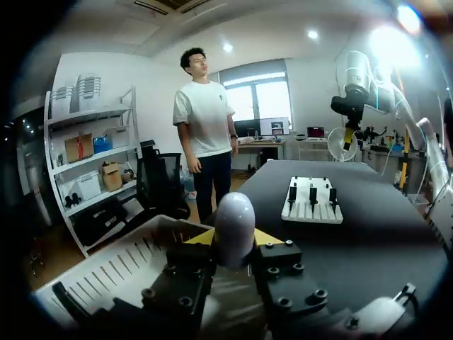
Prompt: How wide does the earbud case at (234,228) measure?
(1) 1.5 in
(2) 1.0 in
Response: (2) 1.0 in

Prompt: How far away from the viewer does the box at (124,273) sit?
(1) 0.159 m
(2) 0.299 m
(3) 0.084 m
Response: (1) 0.159 m

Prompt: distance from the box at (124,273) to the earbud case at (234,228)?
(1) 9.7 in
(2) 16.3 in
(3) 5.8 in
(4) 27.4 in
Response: (1) 9.7 in

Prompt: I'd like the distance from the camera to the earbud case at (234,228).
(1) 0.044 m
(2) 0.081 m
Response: (2) 0.081 m

